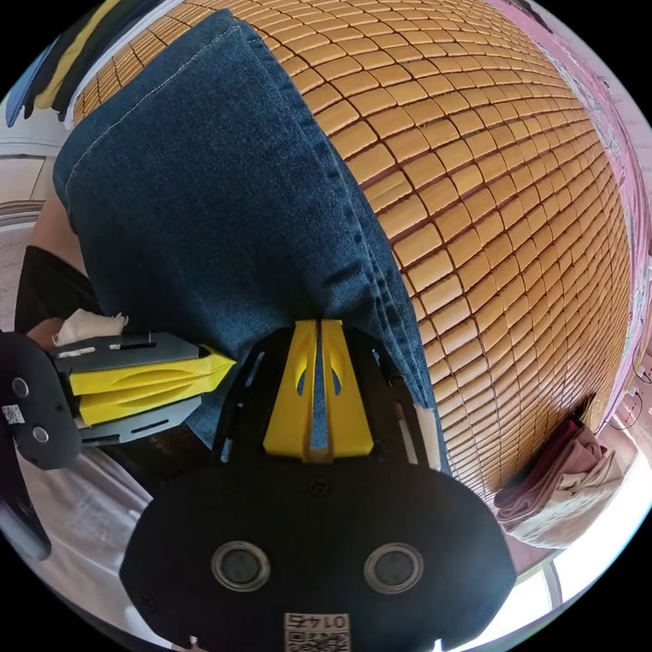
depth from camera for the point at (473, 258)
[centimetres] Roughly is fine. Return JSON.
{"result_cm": 16}
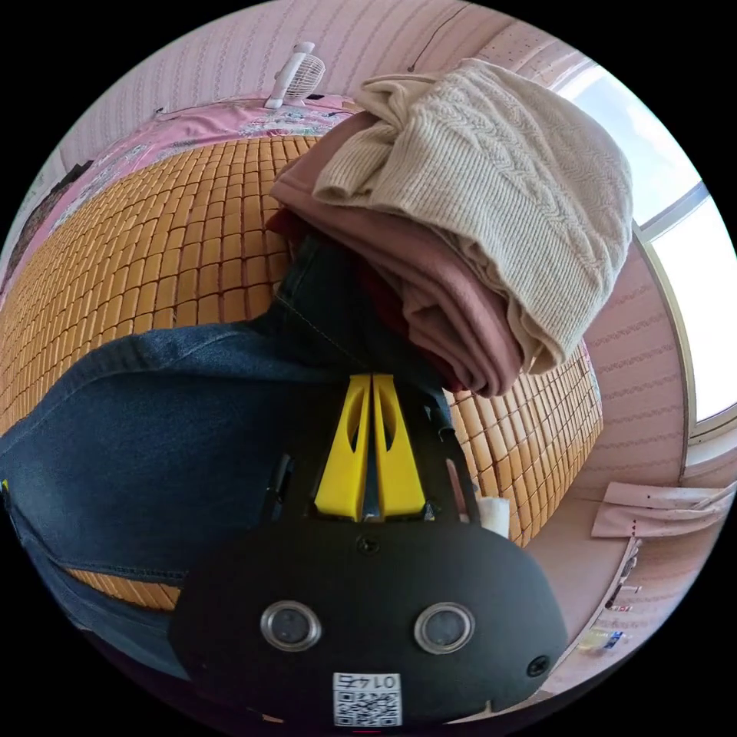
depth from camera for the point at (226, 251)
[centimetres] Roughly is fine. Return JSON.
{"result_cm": 17}
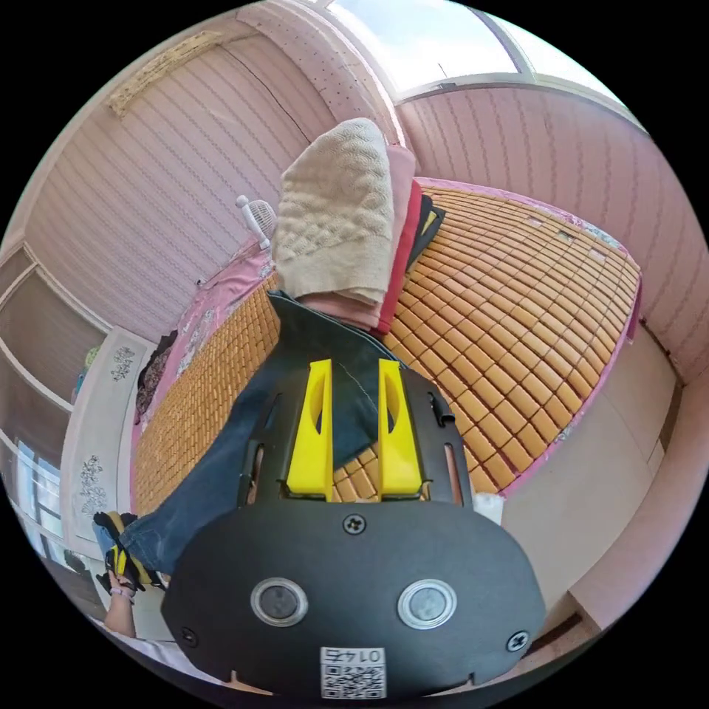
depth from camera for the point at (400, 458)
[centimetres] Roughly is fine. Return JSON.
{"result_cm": 7}
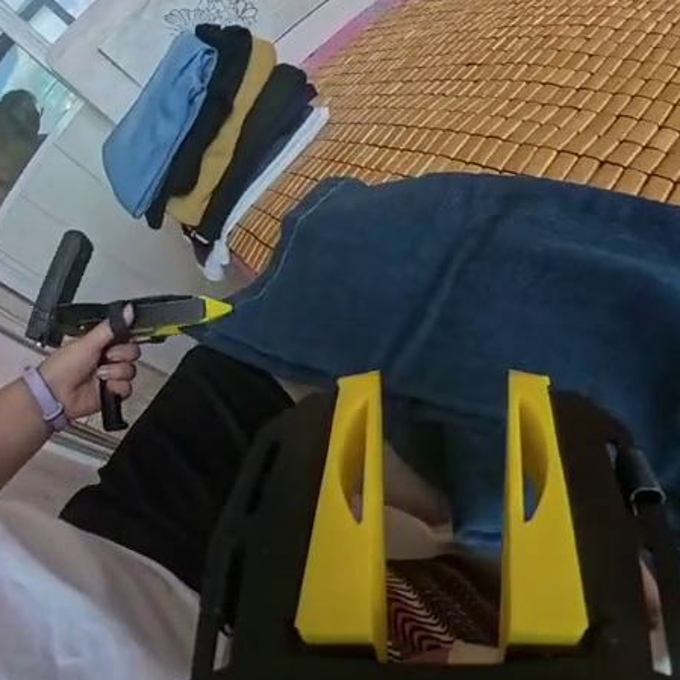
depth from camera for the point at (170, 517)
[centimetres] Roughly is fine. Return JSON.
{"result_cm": 30}
